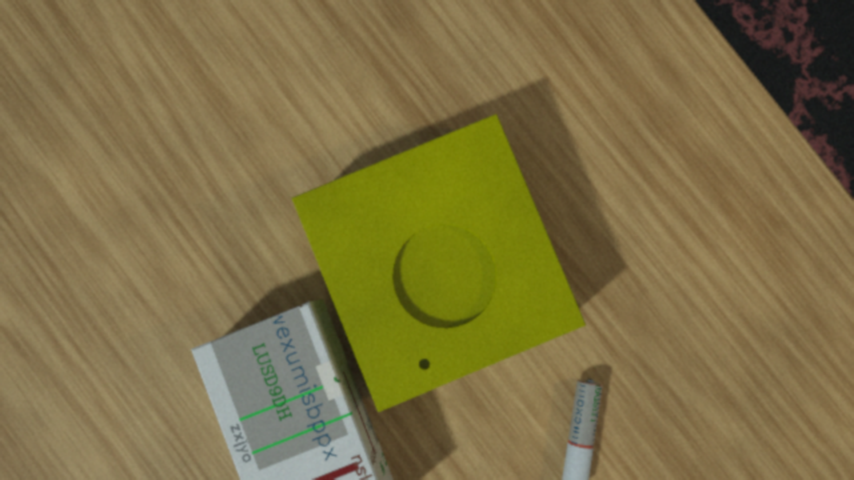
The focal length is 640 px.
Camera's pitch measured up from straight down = 3°
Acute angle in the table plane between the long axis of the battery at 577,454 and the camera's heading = 9°
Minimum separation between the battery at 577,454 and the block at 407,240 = 2.4cm
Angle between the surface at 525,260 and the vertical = 90°
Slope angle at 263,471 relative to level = 0°
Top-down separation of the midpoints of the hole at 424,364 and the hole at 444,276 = 3.4cm
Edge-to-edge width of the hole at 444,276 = 4.0cm
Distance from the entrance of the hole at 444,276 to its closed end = 0.4cm
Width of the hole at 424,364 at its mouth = 0.4cm
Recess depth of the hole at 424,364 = 0.4cm
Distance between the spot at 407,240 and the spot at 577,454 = 11.2cm
